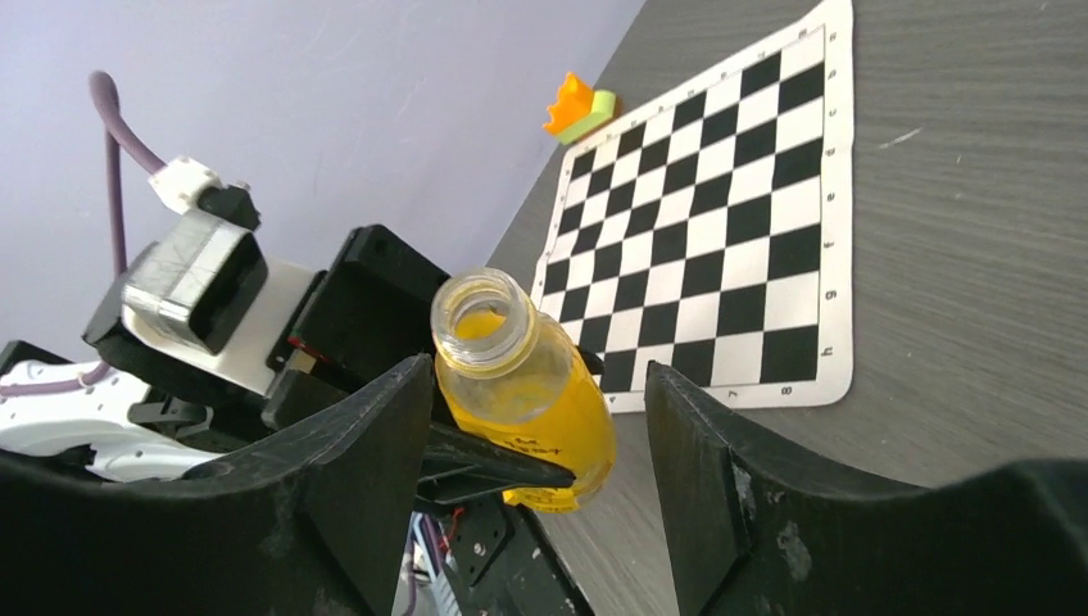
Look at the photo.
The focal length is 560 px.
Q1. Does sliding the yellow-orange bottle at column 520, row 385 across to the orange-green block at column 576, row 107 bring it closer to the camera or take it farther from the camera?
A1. farther

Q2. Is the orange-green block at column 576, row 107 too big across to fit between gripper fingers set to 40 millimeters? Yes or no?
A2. yes

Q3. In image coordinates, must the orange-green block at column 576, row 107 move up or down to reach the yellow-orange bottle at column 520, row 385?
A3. down

